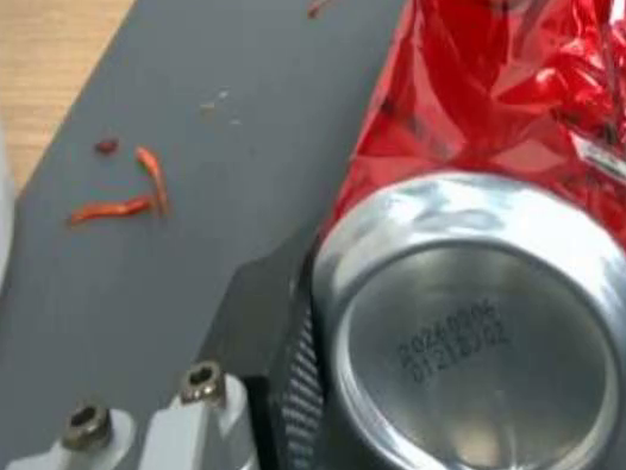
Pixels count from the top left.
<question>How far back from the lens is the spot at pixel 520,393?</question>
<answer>97 mm.</answer>
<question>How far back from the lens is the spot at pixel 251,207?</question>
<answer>201 mm.</answer>
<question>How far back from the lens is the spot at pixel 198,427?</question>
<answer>79 mm.</answer>
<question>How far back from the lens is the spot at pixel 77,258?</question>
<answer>192 mm.</answer>
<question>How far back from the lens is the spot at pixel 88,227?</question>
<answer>200 mm.</answer>
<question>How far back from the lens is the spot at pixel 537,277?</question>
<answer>86 mm.</answer>
